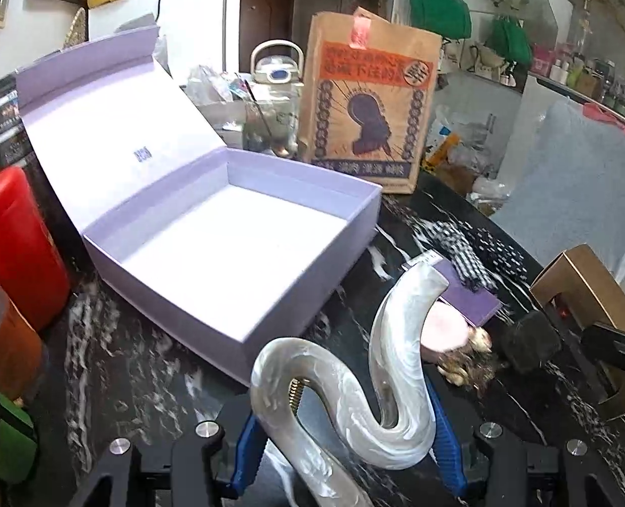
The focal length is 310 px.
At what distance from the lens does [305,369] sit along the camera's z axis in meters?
0.093

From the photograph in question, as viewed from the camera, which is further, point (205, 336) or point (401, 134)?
point (401, 134)

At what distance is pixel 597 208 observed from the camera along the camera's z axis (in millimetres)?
545

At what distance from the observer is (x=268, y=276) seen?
0.282 m

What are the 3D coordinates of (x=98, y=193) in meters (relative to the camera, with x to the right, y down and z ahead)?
(-0.227, -0.070, 0.267)

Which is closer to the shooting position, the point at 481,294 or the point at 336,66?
the point at 481,294

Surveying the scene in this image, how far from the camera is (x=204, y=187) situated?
0.380 m

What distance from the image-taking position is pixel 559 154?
62.2 centimetres

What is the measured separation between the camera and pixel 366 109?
13.38 inches

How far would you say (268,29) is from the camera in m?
3.030

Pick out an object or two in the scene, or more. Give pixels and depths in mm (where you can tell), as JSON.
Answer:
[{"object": "red canister", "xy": [9, 245]}, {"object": "open lilac box", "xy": [226, 245], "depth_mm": 317}, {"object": "beaded accessory", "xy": [468, 363], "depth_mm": 195}, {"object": "black marble table", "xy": [135, 381], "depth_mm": 198}, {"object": "black block", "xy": [530, 342]}, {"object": "purple card", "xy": [468, 296], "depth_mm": 249}]

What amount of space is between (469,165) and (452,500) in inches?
77.58

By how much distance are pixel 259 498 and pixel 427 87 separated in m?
0.437

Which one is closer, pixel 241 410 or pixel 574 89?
pixel 241 410

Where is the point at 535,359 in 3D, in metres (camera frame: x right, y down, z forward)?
(0.182, 0.084, 0.194)

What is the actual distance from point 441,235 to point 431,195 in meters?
0.144

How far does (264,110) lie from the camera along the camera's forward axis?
0.482 metres

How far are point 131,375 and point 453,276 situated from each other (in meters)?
0.294
